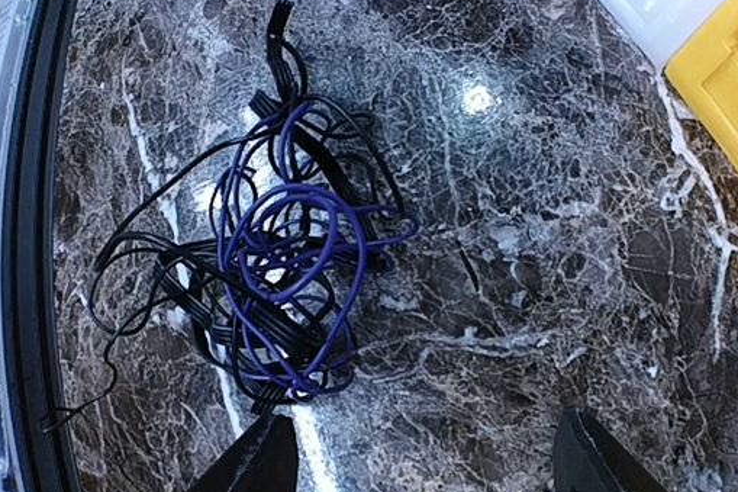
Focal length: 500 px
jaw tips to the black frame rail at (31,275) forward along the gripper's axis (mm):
124
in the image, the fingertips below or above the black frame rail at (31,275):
below
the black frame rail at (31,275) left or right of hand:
left
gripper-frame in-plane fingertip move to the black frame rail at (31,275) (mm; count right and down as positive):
-236, 60
